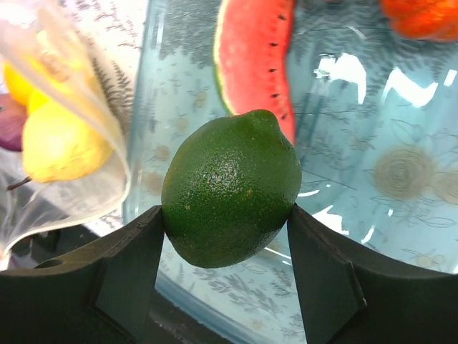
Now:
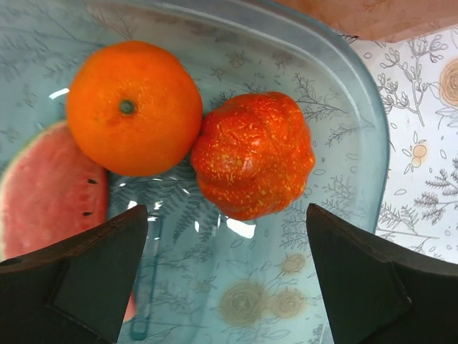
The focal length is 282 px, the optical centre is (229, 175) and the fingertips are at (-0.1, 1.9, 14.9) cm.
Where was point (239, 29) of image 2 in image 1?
out of view
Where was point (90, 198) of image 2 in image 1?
[278, 31]
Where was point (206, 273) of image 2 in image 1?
[366, 130]
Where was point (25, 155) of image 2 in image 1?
out of view
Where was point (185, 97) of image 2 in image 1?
out of view
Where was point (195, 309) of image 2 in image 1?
[347, 167]
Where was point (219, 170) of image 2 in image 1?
out of view
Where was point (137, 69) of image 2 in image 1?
out of view
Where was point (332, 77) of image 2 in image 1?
out of view
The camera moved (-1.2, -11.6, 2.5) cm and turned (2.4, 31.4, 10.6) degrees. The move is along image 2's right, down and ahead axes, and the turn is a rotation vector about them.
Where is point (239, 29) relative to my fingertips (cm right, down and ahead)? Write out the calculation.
In image 1: out of view, so can't triangulate
Depth by eye ≈ 13.6 cm
Right of the camera = (x − centre x) × depth / focal length = (239 − 229) × 13.6 / 282 = 0.5 cm
Down from the camera = (y − centre y) × depth / focal length = (29 − 175) × 13.6 / 282 = -7.0 cm
From the fingertips = (right, down, depth) − fingertips = (0.5, -7.0, 13.6) − (-0.1, 1.9, 14.9) = (0.6, -8.9, -1.3) cm
Would the fingertips close on that exact spot? no
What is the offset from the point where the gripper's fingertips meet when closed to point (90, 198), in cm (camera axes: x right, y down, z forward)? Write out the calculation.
In image 1: (278, 31)
Lens distortion: small
Corrected for the turn = (278, 31) rotated by (-2.4, -31.4, -10.6) degrees = (90, 42)
Disparity in y = 42 − 198 = -156 px
Pixels from centre = 42 − 175 = -133 px
Depth = (focal length × move down − pixels from centre × move ahead) / disparity = (282 × (-11.6) − (-133) × 2.5) / (-156) = (-3271.2 − (-332.5)) / (-156) = -2938.7 / (-156) = 18.8 cm
Right of the camera = (x − centre x) × depth / focal length = (90 − 229) × 18.8 / 282 = -9.3 cm
Down from the camera = (y − centre y) × depth / focal length = (198 − 175) × 18.8 / 282 = 1.5 cm
From the fingertips = (right, down, depth) − fingertips = (-9.3, 1.5, 18.8) − (-0.1, 1.9, 14.9) = (-9.2, -0.4, 3.9) cm
Would the fingertips close on that exact spot? no
